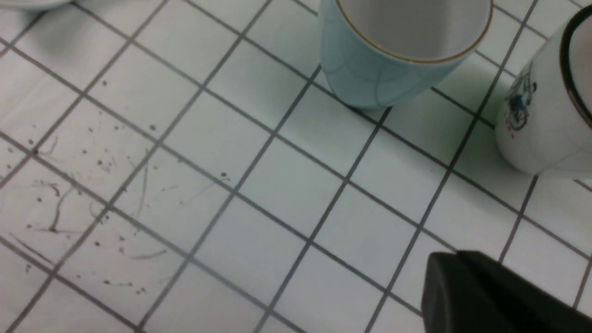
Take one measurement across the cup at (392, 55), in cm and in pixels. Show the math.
Physical span ~ 7.2 cm
Opposite edges: (320, 55), (470, 55)
Apparent span = 470 - 320 = 150 px
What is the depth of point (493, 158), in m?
0.25
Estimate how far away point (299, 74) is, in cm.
25.0
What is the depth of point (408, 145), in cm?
24.8
